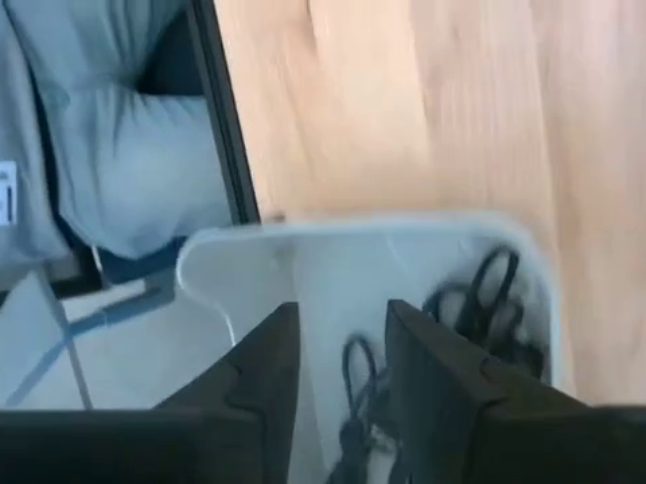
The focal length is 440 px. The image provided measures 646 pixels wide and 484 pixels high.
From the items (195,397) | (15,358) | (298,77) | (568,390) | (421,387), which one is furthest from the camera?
(15,358)

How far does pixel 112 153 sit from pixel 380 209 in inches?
20.14

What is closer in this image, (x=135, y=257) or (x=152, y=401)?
(x=135, y=257)

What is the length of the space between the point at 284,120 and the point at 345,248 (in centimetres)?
7.6

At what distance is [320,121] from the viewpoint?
0.223 metres

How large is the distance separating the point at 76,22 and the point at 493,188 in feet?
1.964

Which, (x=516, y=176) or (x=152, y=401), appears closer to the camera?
(x=516, y=176)

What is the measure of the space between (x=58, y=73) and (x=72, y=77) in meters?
0.017

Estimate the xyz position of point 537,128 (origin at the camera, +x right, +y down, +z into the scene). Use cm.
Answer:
(8.6, -4.6, 17.9)

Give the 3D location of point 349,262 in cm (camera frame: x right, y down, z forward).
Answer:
(1.3, 1.1, 23.0)

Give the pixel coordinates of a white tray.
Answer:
[279, 242]

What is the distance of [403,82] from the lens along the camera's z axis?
0.200 meters

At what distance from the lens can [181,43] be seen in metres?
0.632

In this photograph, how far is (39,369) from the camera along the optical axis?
53.0 centimetres

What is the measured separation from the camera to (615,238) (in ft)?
0.575

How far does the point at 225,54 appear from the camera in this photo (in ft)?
0.796

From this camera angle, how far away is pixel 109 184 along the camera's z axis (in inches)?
23.98

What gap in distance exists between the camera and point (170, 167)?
0.607 meters
